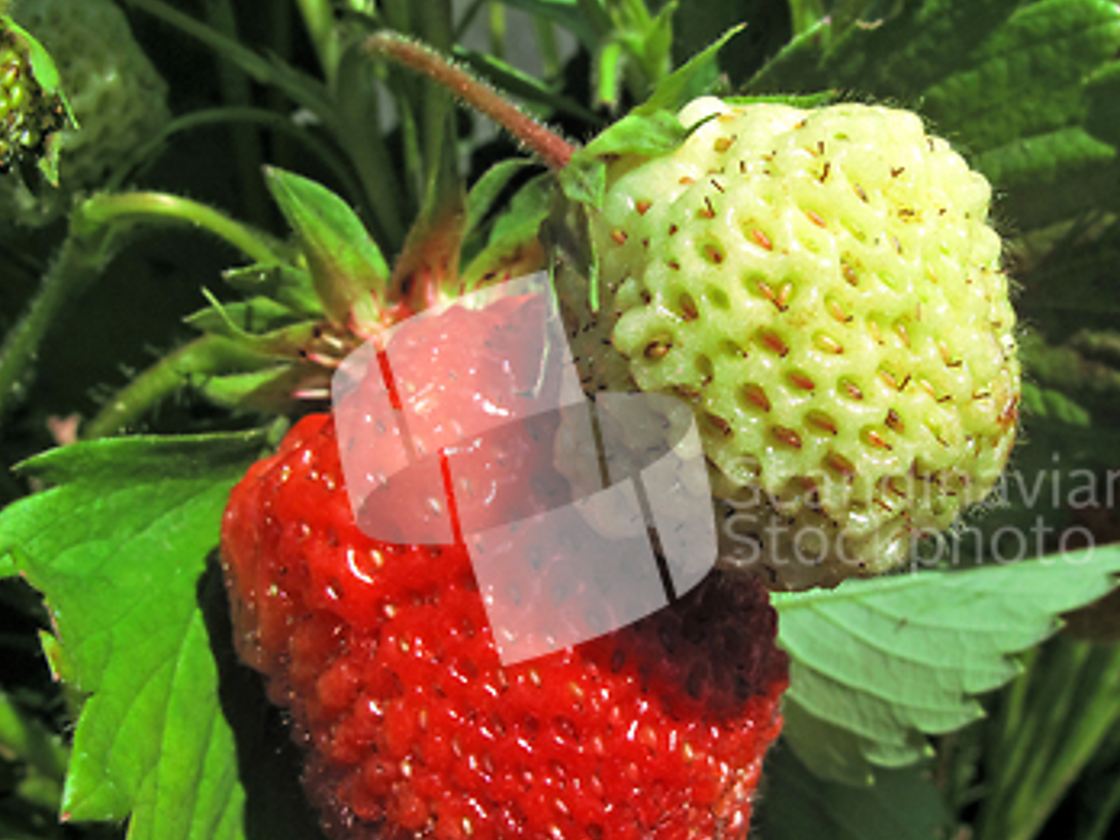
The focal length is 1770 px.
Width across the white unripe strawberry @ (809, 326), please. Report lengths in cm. 2.4 cm
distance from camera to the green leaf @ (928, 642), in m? 0.133 m
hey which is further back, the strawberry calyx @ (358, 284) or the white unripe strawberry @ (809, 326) the strawberry calyx
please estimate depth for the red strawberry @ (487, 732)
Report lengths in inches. 4.0 in
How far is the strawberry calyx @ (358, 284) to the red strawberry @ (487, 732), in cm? 2.8 cm
